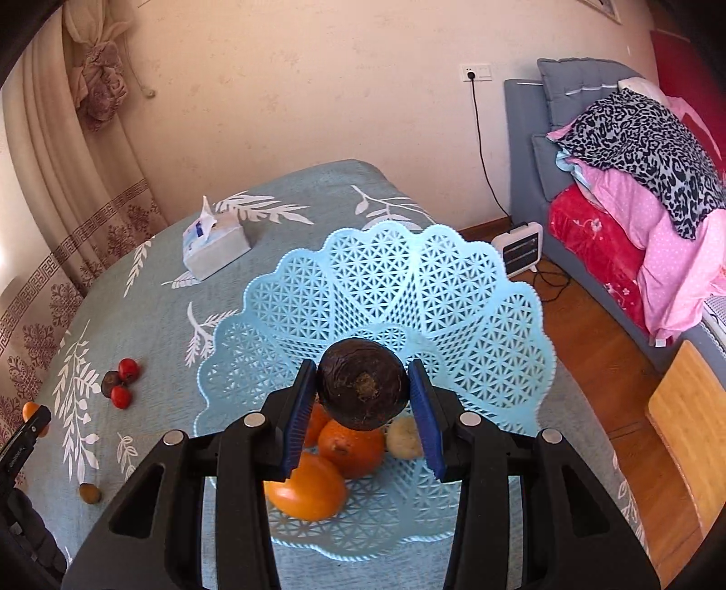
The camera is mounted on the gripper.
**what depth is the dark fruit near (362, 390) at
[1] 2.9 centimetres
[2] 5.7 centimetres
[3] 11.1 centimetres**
[3]

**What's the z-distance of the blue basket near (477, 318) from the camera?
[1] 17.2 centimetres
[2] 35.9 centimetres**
[1]

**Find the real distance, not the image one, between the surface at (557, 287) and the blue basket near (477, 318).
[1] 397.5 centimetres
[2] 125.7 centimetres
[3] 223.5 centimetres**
[2]

